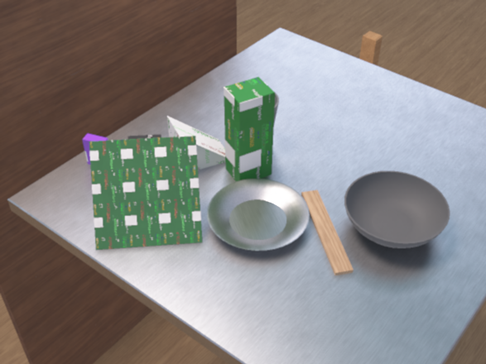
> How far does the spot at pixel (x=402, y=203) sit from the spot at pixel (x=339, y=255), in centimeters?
roughly 16.9 centimetres
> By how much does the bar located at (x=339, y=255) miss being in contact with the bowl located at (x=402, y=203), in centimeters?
roughly 3.0 centimetres
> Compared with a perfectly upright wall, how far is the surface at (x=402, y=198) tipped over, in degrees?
roughly 55 degrees
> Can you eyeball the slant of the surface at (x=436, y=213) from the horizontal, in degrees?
roughly 52 degrees
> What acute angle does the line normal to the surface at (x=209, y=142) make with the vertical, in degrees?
roughly 41 degrees
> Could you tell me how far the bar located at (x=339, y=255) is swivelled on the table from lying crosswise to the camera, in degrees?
roughly 78 degrees
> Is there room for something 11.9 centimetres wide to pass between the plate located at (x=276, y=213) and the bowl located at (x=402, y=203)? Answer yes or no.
no
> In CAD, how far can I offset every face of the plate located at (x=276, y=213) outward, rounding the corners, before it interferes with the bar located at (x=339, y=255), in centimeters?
roughly 1.3 centimetres
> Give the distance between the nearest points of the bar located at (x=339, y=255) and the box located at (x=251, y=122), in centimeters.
roughly 7.3 centimetres
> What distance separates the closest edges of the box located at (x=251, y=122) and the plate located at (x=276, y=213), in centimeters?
roughly 0.6 centimetres
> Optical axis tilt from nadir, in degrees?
roughly 48 degrees
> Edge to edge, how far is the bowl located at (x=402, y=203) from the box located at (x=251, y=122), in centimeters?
roughly 14.9 centimetres
